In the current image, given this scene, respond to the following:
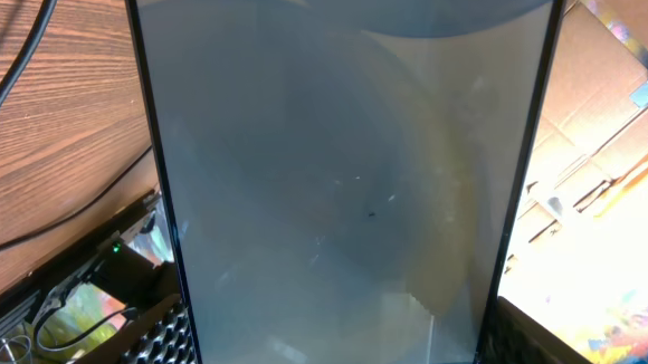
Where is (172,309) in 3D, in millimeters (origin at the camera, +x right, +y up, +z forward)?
(-35, -30, 84)

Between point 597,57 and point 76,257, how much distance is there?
1060 millimetres

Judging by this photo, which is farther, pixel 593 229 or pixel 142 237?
pixel 593 229

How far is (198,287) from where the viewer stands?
8.6 centimetres

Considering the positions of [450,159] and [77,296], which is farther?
[77,296]

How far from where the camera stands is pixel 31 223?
0.311m

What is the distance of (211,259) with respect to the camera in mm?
82

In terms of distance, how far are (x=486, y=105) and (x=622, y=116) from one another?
1052 mm

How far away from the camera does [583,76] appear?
0.834 m

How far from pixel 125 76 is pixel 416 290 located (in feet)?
0.964

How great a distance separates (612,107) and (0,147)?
43.12 inches

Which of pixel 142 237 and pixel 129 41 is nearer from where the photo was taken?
pixel 129 41

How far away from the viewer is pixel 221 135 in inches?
2.87

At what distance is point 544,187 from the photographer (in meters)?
0.937

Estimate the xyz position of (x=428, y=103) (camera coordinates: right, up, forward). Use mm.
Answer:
(20, 15, 69)

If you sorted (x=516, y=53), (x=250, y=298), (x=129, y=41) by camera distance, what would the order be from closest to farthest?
(x=516, y=53)
(x=250, y=298)
(x=129, y=41)

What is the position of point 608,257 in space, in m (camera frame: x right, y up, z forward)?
(0.791, -0.210, 0.993)

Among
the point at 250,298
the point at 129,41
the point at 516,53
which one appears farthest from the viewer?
the point at 129,41

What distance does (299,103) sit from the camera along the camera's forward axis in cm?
7.0

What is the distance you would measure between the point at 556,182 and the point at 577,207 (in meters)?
0.095

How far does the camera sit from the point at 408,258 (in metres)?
0.080

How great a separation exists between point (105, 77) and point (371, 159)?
266 millimetres

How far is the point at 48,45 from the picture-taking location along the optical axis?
197mm
